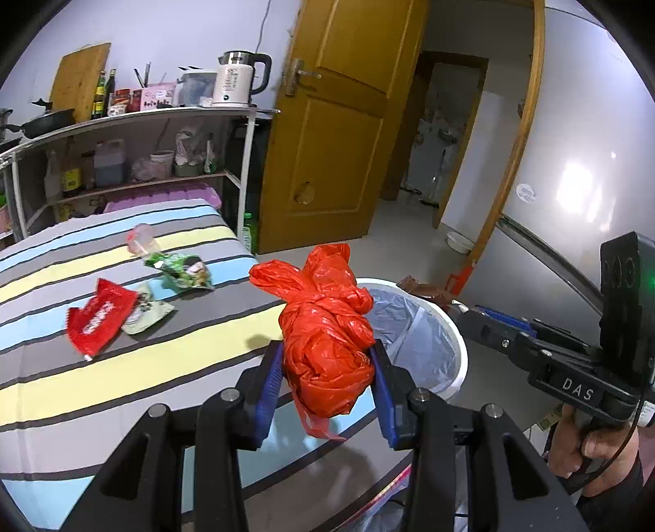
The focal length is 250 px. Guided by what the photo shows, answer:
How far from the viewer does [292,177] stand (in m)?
1.123

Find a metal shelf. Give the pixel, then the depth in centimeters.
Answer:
(247, 157), 86.2 centimeters

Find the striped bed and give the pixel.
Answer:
[62,389]

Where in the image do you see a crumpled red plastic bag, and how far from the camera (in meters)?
[328,327], 0.110 meters

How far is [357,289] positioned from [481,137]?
2491 millimetres

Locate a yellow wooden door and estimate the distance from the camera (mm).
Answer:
[340, 123], 1067 mm

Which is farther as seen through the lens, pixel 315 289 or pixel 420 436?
pixel 315 289

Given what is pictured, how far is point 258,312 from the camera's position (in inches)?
10.10

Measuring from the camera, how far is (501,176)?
167.0 cm

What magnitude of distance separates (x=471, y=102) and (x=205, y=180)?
9.963ft

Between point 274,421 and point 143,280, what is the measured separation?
0.742ft

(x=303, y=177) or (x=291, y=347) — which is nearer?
(x=291, y=347)

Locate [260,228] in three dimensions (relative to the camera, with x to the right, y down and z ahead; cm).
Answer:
(-31.1, -25.4, 119.0)

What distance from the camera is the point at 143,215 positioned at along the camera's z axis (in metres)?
0.367

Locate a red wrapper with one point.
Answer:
(98, 319)

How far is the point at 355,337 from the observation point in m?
0.111

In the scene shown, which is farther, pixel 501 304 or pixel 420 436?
pixel 501 304

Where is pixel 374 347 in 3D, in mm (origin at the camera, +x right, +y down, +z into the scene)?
(23, 30, 110)

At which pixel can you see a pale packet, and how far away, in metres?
[147,315], 0.201 metres

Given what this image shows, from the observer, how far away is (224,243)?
351 millimetres

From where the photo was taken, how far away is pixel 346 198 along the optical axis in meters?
1.418

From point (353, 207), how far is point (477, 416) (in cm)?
151.8

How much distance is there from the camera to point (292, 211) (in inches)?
48.89
